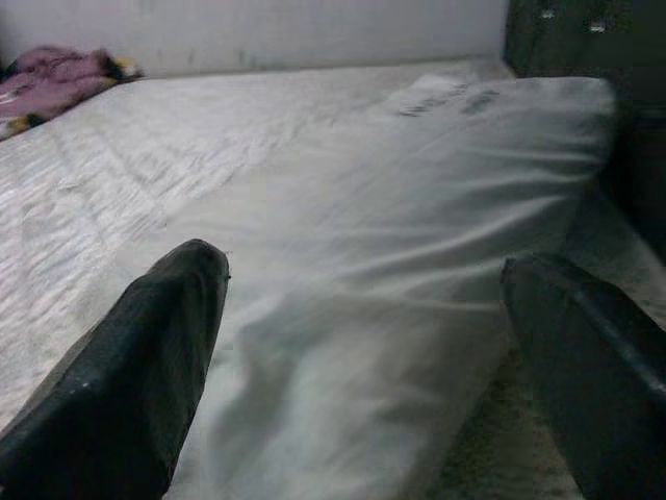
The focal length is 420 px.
What's the straight distance from pixel (344, 234) over to the pillow located at (416, 239)?
A) 1.9 inches B) 1.0 inches C) 3.7 inches D) 7.3 inches

A

What's the straight distance from pixel (257, 430) over to pixel (257, 199)?
A) 7.3 inches B) 3.4 inches C) 5.0 inches D) 10.7 inches

A

What's the straight distance from pixel (170, 422) over to pixel (287, 132)?
A) 35.2 inches B) 159.0 inches C) 58.2 inches D) 96.2 inches

A

What's the straight distance from pixel (438, 348) over to pixel (264, 373)?
A) 3.7 inches B) 6.3 inches

A

I want to know how far the pillow located at (416, 239) is from the camera.
A) 11.1 inches B) 21.3 inches

A

Let me know the depth of pixel (170, 422).
A) 11.0 inches B) 4.4 inches C) 2.8 inches D) 7.0 inches

C

Pixel (287, 132) is how far from the camera?
A) 36.2 inches B) 20.2 inches

A

